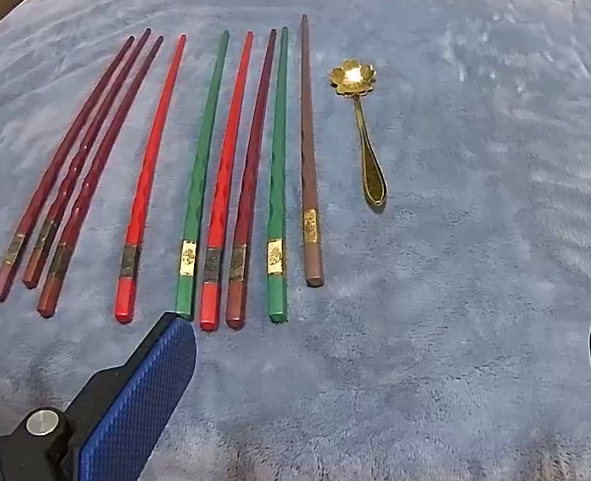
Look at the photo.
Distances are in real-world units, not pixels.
The distance of pixel (x=101, y=113) from pixel (x=497, y=334) is about 272 millimeters.
The camera is separated from pixel (x=239, y=234) by 232 millimeters.
The depth of pixel (x=284, y=110) is 286 millimeters.
From the camera, pixel (x=41, y=293) is more distant than pixel (x=312, y=471) by 53 millimeters.
The camera is separated from pixel (x=101, y=113) by 304 millimeters.
Given pixel (x=497, y=334) and pixel (x=167, y=110), the farther one from the lens is pixel (x=167, y=110).
